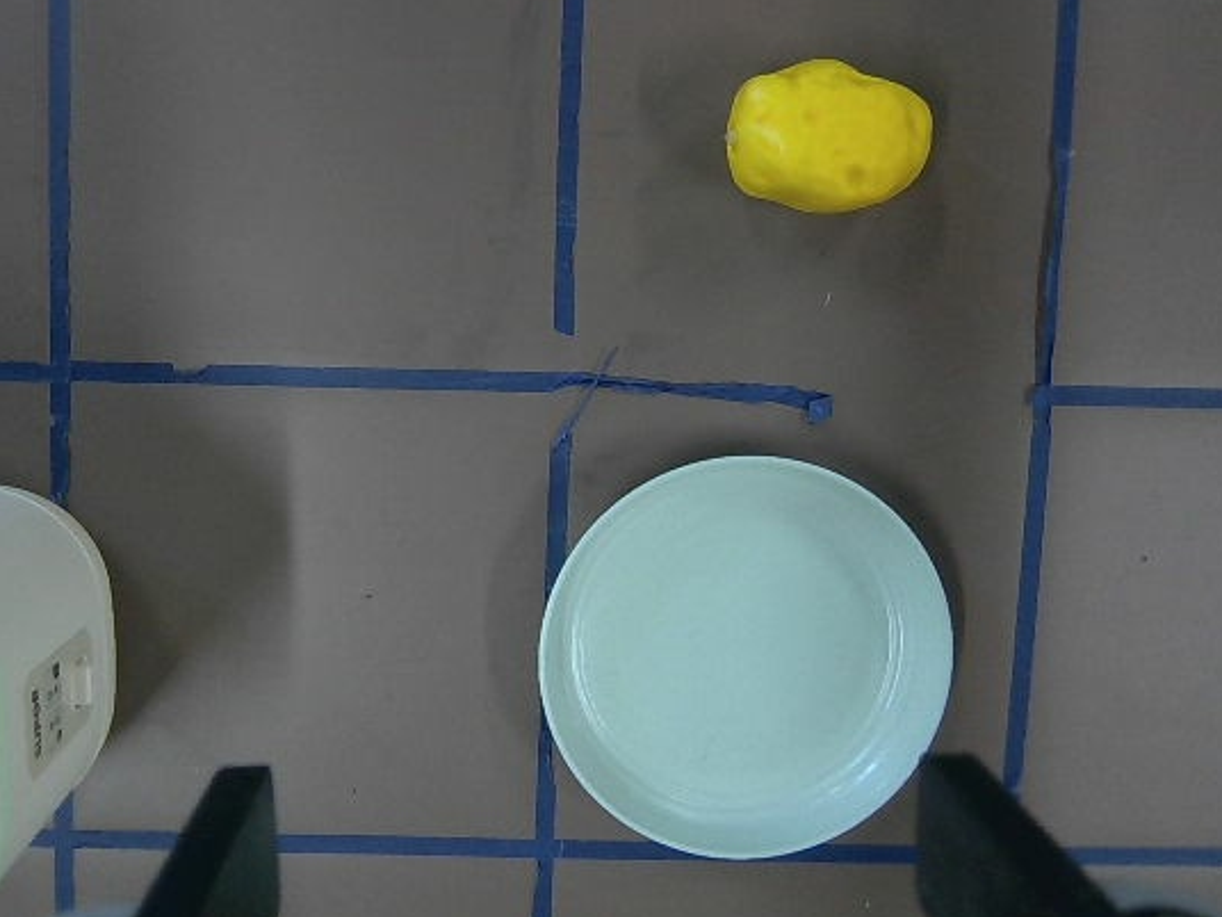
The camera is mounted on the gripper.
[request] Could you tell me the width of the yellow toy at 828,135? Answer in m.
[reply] Just about 0.090 metres.
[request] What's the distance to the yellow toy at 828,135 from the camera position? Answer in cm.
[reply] About 45.1 centimetres.
